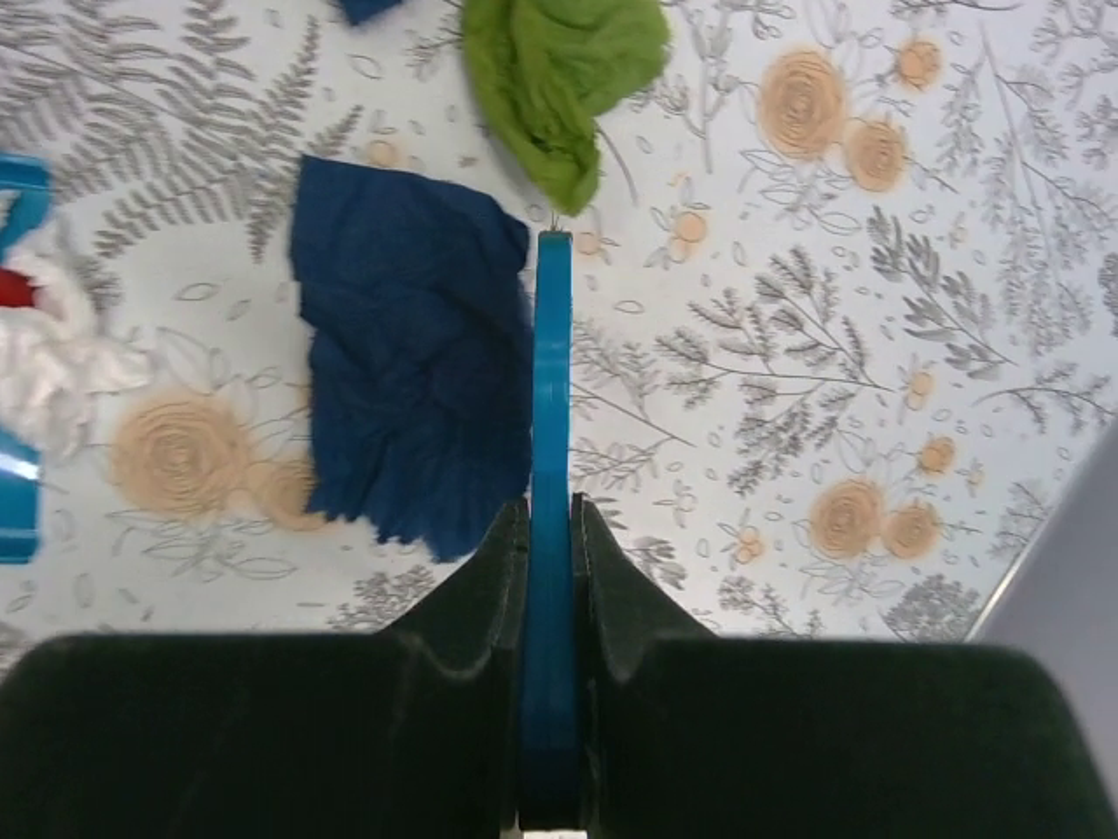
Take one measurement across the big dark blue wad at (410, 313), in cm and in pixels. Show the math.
Actual span ≈ 13.1 cm
Edge pixels: (410, 173), (410, 542)
Apparent span = 542 - 173 = 369 px
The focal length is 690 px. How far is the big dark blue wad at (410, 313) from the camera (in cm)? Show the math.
Distance = focal length · actual span / apparent span = 690 · 13.1 / 369 = 24.5 cm
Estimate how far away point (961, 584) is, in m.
0.353
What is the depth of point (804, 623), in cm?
32.9
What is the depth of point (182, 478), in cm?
23.6
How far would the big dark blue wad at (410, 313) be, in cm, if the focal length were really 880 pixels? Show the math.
Distance = focal length · actual span / apparent span = 880 · 13.1 / 369 = 31.2 cm
